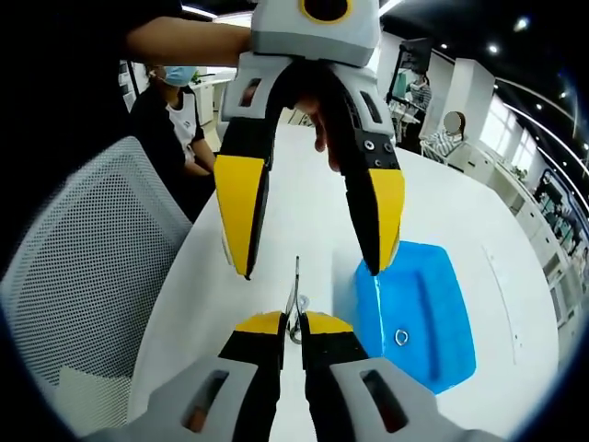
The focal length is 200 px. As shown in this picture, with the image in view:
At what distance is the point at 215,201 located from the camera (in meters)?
0.289

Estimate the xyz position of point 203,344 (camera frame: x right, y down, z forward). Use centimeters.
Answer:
(-8.8, 11.4, 14.6)

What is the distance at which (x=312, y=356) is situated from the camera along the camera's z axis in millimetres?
65

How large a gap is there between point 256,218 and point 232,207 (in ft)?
0.034

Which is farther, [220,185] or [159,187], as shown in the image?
[159,187]

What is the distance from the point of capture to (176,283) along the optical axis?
0.607ft

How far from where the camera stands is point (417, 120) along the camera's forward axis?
1630mm

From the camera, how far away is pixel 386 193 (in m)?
0.080

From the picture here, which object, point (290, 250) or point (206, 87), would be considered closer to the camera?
point (290, 250)

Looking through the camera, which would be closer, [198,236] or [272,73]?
[272,73]

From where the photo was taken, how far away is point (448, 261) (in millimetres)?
184

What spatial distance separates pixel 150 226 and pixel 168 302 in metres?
0.097

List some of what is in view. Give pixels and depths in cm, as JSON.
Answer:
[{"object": "container", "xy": [419, 305], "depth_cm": 19.4}]

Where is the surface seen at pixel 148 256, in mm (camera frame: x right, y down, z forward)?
(-183, 39, 190)

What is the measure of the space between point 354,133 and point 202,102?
3307 mm

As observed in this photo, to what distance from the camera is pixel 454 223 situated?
0.331 meters

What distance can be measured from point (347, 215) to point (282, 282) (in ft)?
0.499

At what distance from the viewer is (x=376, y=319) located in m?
0.142
